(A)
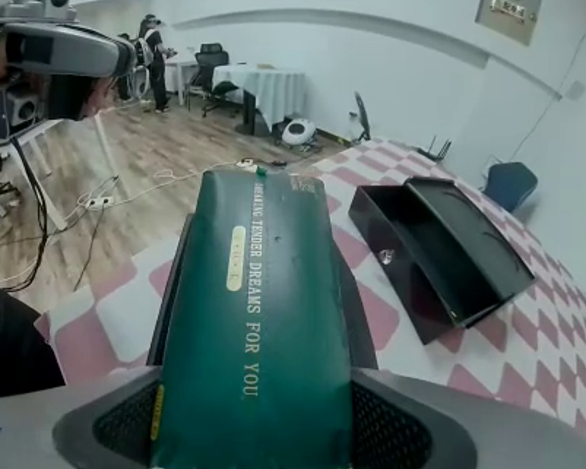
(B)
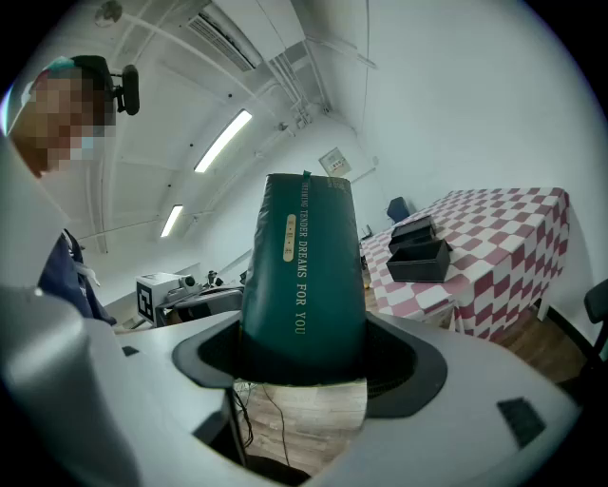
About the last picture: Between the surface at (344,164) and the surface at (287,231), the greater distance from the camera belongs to the surface at (344,164).
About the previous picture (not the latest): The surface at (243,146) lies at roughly 2.41 meters from the camera.
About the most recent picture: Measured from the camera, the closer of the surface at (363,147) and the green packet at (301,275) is the green packet at (301,275).
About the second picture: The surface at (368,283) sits 2.03 meters from the camera.
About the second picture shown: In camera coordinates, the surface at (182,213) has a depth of 3.09 meters.
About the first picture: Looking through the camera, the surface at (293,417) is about 0.06 meters away.
